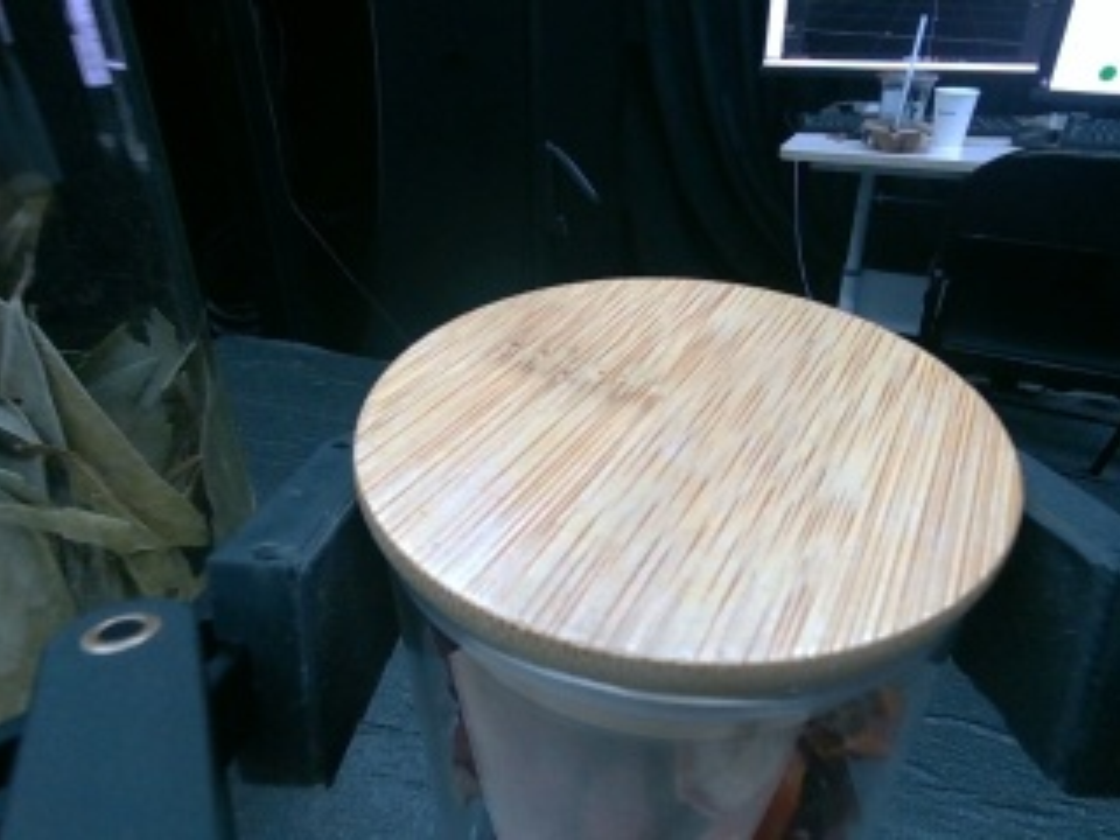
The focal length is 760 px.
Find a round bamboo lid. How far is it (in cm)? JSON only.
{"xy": [691, 484], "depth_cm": 6.0}
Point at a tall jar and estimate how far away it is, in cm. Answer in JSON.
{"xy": [50, 488], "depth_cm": 11.9}
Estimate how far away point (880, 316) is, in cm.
182.1
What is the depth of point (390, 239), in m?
1.656
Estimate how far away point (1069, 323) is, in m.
1.467
